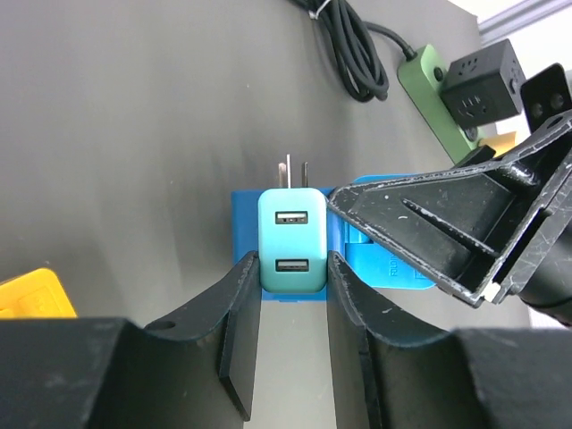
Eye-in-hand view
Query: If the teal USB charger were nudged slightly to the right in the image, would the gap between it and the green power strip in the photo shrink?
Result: yes
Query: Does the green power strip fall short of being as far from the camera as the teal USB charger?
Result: no
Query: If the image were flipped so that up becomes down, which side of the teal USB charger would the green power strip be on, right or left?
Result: right
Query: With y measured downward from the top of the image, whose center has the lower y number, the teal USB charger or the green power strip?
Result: the green power strip
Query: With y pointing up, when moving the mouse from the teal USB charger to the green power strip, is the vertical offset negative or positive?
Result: positive
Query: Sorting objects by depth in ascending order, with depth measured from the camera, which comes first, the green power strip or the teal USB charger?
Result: the teal USB charger
